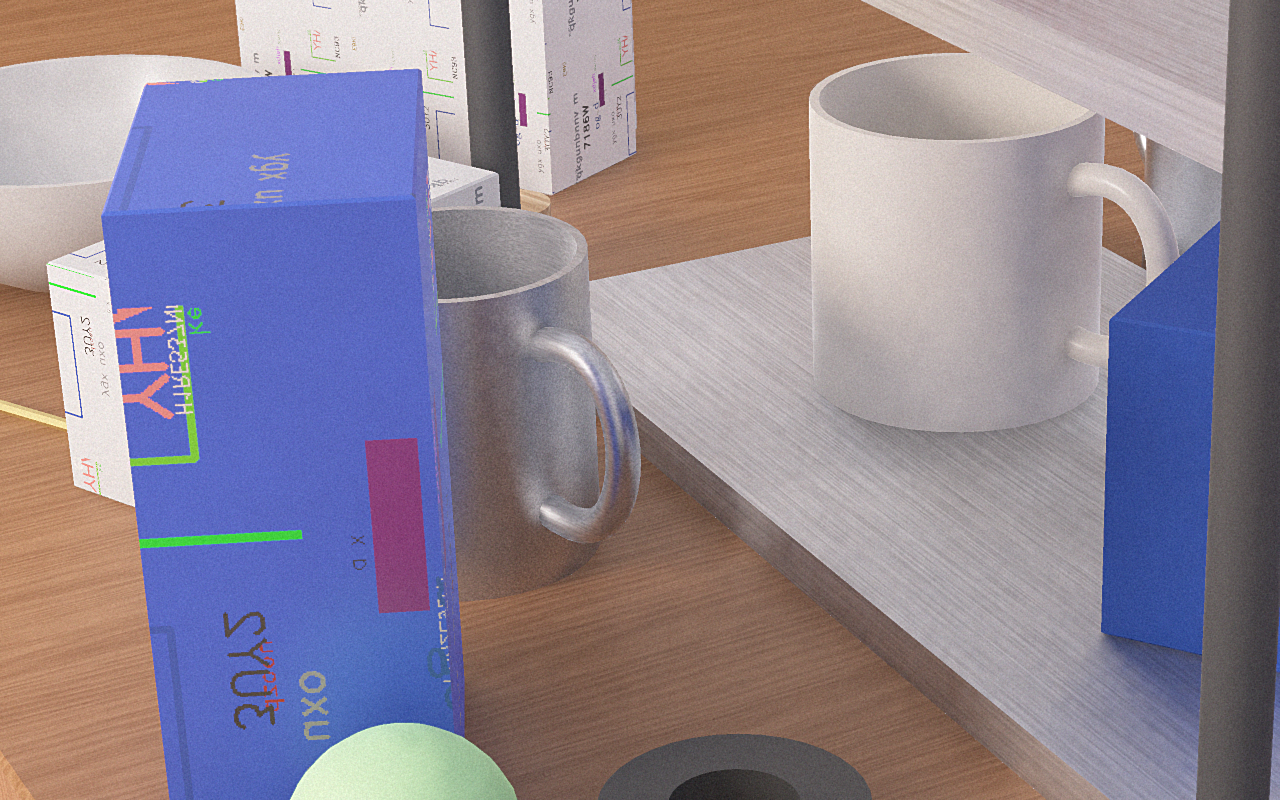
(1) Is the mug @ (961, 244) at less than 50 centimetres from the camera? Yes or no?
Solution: no
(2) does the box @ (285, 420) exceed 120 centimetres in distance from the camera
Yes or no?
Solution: no
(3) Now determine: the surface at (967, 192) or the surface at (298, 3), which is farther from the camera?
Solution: surface at (298, 3)
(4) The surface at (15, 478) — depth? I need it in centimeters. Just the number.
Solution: 95.1
